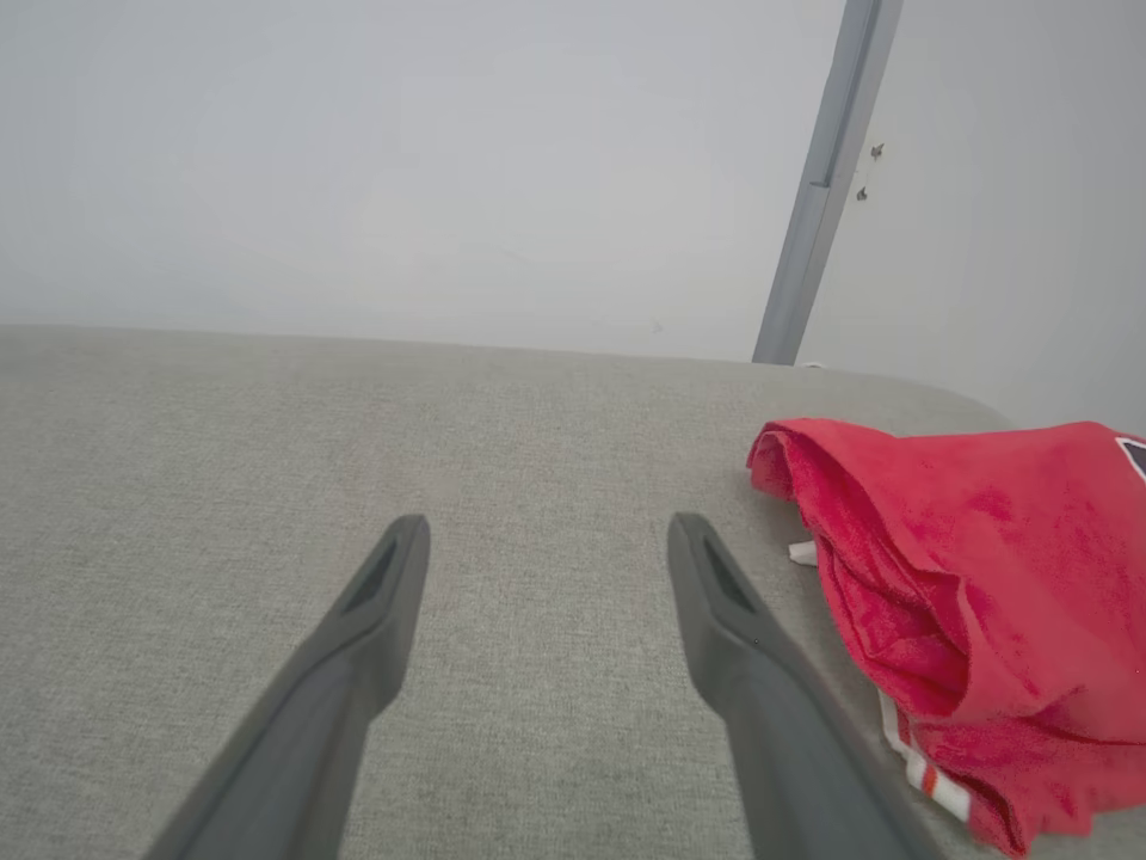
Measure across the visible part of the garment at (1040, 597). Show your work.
Real size ≈ 14.4 cm
Edge pixels: (994, 433), (1100, 810)
Apparent size = √((1100 − 994)² + (810 − 433)²) = 392 px
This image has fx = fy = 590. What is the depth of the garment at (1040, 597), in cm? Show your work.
Depth = focal length × real size ÷ apparent size = 590 × 14.4 ÷ 392 = 21.7 cm
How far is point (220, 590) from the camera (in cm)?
23.0
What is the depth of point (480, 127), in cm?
51.2
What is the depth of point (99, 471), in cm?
28.8
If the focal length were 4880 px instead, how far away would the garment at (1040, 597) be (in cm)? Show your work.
Depth = focal length × real size ÷ apparent size = 4880 × 14.4 ÷ 392 = 179.3 cm
